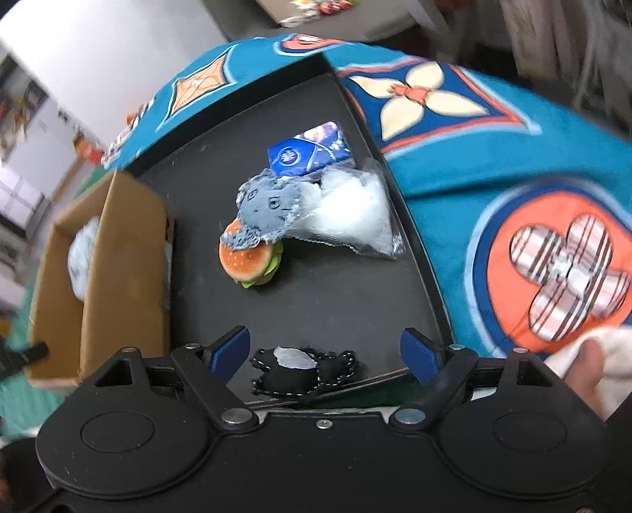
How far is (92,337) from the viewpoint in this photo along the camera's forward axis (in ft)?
0.496

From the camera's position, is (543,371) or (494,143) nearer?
(543,371)

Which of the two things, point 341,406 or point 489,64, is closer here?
point 341,406

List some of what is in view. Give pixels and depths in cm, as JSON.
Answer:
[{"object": "small black plush", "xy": [304, 370], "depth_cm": 16.5}, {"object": "blue tissue pack", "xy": [307, 152], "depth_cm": 24.0}, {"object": "black tray", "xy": [336, 300], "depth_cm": 20.7}, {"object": "patterned blue cloth", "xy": [513, 165], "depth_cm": 19.4}, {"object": "burger toy", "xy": [251, 262], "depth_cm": 20.8}, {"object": "grey plush", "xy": [264, 213], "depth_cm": 19.6}]

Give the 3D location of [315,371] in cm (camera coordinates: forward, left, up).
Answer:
(16.7, 0.6, -6.6)

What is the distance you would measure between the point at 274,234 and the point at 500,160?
0.623 feet

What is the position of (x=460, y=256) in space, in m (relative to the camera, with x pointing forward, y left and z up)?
(0.196, -0.098, 0.003)

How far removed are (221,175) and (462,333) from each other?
0.910 feet

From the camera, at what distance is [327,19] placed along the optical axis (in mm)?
492

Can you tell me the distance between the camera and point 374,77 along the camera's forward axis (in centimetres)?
28.2

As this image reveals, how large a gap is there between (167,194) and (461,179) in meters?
0.328

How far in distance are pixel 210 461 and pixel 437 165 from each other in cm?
24.2

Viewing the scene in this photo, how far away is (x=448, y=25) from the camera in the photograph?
0.418 meters

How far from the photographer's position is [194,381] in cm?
6.8

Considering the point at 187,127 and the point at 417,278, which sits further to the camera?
the point at 187,127

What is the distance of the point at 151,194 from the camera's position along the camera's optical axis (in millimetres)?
255

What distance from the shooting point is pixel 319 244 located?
22.8 centimetres

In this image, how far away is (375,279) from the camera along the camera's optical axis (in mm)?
205
